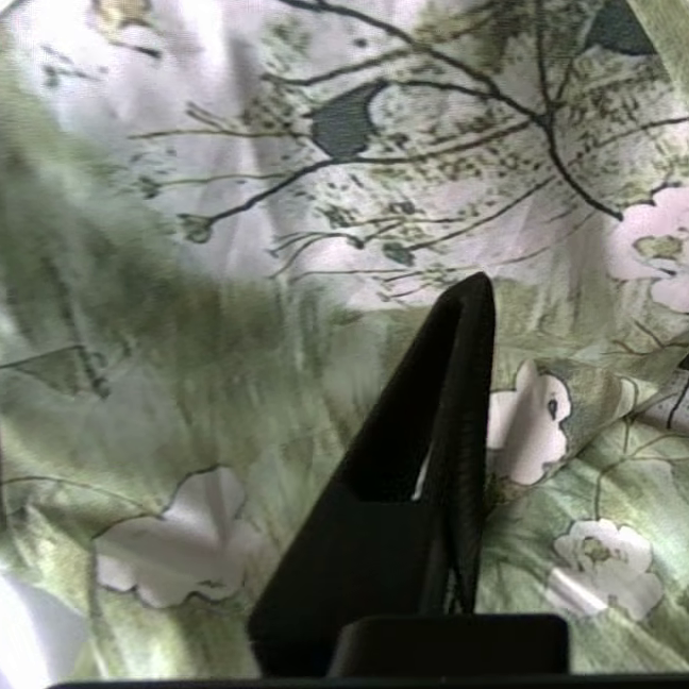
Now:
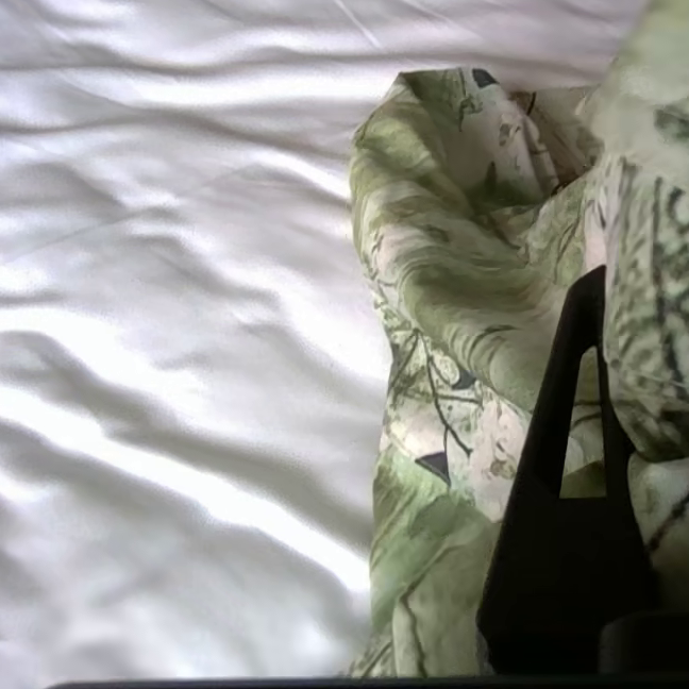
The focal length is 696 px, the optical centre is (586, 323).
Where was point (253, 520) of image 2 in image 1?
hidden
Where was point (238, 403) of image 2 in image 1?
hidden
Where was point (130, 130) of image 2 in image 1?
out of view
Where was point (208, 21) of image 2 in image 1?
out of view
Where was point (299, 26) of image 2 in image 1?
out of view
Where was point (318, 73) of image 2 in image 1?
out of view
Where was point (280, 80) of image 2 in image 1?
out of view
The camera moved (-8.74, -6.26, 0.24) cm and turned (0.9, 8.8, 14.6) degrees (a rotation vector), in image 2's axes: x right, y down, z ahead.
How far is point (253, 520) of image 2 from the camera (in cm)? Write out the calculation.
In image 1: hidden, so can't triangulate
Depth by eye ≈ 26.1 cm
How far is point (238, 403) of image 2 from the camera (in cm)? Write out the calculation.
In image 1: hidden, so can't triangulate
Depth by eye ≈ 28.1 cm
